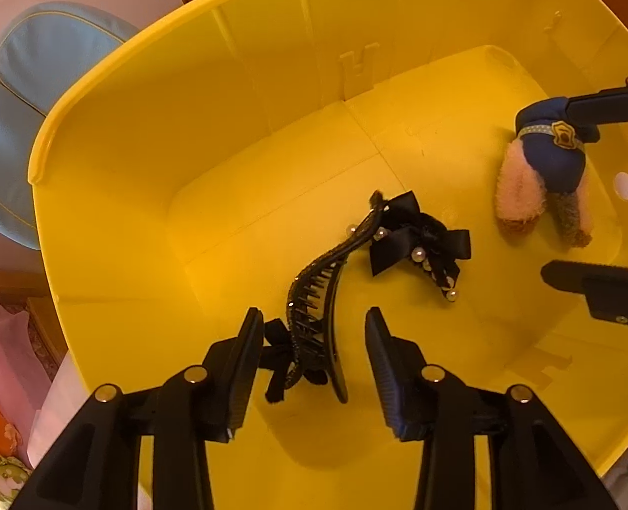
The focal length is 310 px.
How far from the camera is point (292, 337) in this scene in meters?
0.148

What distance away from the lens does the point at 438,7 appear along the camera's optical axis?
0.445 ft

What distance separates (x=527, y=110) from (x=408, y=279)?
14.1 cm

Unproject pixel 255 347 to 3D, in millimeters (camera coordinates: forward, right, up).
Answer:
(105, -21, -33)

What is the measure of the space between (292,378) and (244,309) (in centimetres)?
5.5

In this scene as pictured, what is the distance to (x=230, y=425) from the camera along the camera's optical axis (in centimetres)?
6.9

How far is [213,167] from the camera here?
0.196m

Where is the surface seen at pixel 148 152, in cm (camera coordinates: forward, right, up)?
(14.4, -9.1, 5.5)

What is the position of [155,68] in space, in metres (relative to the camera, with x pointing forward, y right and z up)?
(0.099, -0.067, 0.078)

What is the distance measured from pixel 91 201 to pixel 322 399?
167 millimetres

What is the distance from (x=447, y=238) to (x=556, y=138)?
100 millimetres

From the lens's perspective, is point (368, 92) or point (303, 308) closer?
point (303, 308)

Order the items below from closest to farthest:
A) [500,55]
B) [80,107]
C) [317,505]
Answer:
[80,107] < [317,505] < [500,55]

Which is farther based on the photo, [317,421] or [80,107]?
[317,421]

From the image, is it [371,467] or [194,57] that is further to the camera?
[371,467]

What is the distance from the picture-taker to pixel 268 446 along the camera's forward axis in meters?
0.157

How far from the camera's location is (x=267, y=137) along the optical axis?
196 mm

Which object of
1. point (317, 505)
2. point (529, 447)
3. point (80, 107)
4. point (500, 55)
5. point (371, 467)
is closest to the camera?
point (529, 447)

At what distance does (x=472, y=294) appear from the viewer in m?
0.172

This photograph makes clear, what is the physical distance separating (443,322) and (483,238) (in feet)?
0.198

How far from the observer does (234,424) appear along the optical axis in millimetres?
73

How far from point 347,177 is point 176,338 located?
0.137 m

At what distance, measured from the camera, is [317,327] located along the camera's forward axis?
0.493 feet
